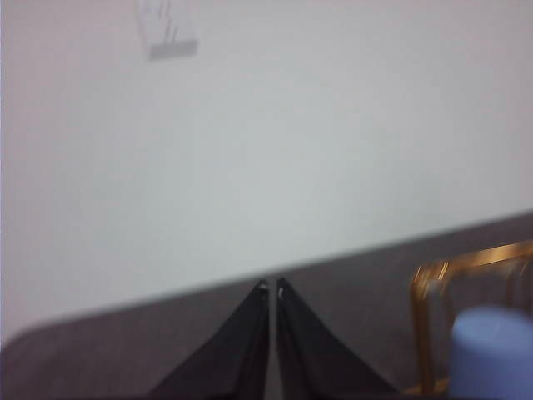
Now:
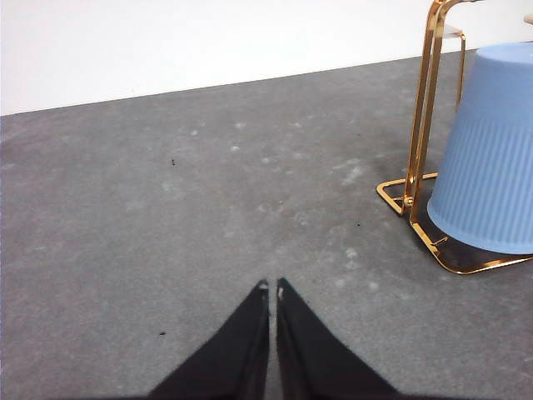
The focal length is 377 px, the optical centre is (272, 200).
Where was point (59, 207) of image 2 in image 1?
out of view
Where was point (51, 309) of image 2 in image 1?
out of view
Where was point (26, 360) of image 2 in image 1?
out of view
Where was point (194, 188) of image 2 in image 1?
out of view
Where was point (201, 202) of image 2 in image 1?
out of view
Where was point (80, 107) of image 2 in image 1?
[119, 310]
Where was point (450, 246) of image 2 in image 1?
out of view
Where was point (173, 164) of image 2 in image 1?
hidden
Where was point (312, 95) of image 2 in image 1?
[326, 288]
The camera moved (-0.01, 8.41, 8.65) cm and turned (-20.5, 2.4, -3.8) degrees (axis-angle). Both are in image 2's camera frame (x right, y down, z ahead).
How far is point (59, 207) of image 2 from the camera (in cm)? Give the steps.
Match in image 1: out of view, so can't triangulate
Depth by eye: about 38.7 cm
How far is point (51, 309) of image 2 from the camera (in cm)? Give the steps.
Match in image 1: out of view, so can't triangulate
Depth by eye: about 27.4 cm
